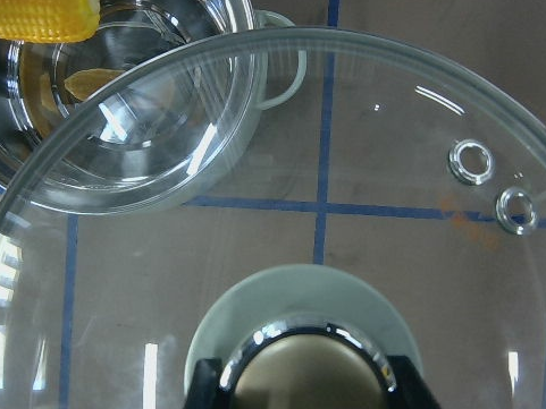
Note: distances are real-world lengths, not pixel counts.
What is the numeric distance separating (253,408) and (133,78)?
0.137m

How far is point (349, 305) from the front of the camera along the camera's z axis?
0.527 feet

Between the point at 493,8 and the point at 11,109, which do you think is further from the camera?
the point at 493,8

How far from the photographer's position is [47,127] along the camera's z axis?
45.8 centimetres

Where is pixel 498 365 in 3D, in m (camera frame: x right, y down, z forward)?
(0.215, 0.154, 0.507)

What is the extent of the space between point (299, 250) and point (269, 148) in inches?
3.99

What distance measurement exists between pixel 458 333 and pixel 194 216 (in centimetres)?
27.6

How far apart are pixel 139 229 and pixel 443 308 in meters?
0.295

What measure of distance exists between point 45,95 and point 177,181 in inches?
6.38

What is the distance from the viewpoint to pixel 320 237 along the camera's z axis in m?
0.504

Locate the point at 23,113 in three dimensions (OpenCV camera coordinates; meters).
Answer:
(-0.212, -0.077, 0.440)

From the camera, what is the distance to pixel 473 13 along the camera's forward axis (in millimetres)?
499

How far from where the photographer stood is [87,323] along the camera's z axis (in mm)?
450

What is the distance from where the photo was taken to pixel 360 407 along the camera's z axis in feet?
0.434

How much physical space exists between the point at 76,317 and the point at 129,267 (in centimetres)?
6.1

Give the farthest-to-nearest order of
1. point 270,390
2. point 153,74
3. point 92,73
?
point 92,73 → point 153,74 → point 270,390

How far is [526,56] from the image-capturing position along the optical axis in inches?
19.72

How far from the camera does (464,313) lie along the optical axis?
50.9cm

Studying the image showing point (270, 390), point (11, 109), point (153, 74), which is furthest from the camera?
point (11, 109)

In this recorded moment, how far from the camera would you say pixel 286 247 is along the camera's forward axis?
501mm

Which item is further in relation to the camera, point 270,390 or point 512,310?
point 512,310

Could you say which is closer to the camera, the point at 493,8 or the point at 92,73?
the point at 92,73

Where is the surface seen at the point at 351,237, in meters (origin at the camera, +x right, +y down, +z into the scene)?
(0.075, 0.031, 0.504)
